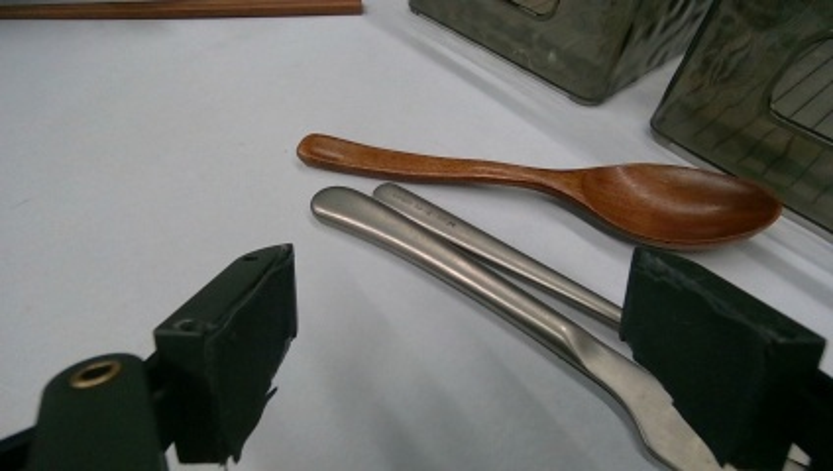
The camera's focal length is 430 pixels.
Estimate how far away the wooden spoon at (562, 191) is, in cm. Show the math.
True span ≈ 17.9 cm
Edge pixels: (299, 154), (771, 221)
Apparent span = √((771 - 299)² + (221 - 154)²) = 477 px
Depth = focal length × true span / apparent span = 430 × 17.9 / 477 = 16.1 cm
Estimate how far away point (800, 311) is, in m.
0.142
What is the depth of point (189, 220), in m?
0.168
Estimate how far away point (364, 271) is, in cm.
15.2
